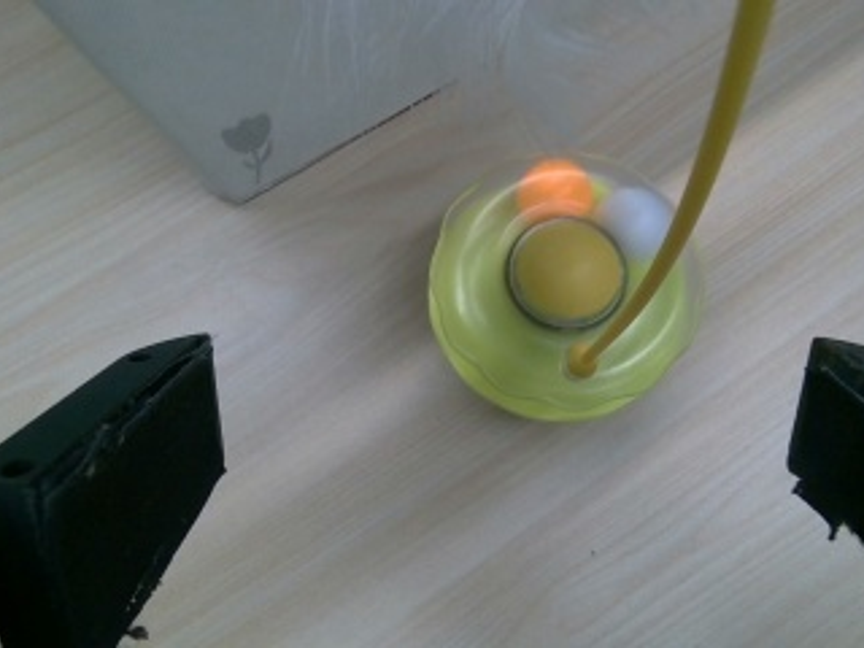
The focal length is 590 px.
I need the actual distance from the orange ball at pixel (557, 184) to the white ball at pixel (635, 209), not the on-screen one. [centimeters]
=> approximately 2.6cm
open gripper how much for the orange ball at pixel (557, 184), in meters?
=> approximately 0.024m
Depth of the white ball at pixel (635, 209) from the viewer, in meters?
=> approximately 0.183m
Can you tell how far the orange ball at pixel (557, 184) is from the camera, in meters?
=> approximately 0.185m
